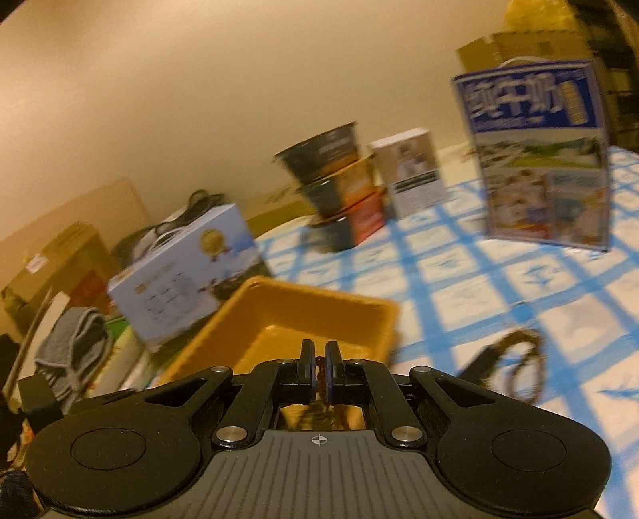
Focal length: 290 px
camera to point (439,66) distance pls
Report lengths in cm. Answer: 93.6 centimeters.
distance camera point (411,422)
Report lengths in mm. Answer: 60 millimeters.
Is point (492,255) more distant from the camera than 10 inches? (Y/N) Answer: Y.
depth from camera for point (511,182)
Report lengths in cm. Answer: 37.6 centimeters.
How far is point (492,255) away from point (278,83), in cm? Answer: 109.1 centimeters.
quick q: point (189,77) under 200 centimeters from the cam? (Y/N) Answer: Y.
